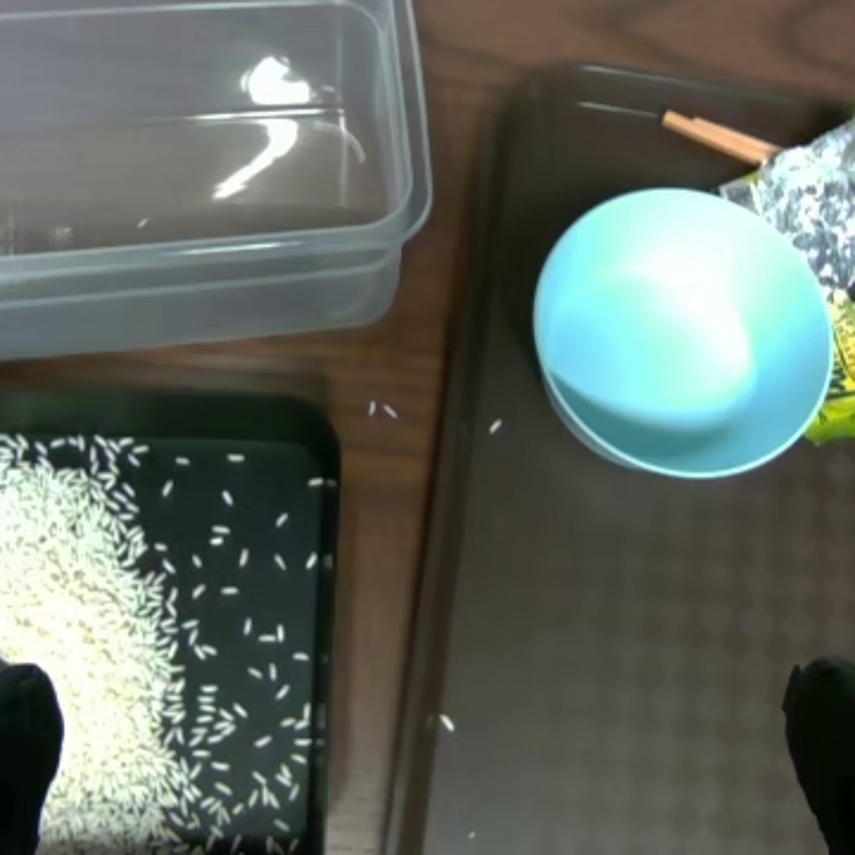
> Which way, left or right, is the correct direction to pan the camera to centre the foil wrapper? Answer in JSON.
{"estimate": "right"}
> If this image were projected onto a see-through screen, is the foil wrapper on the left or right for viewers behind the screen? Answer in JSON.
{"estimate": "left"}
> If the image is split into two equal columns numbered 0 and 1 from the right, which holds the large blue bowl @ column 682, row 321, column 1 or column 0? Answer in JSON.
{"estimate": "column 0"}
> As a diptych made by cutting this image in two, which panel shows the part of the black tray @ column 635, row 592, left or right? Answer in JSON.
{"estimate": "right"}
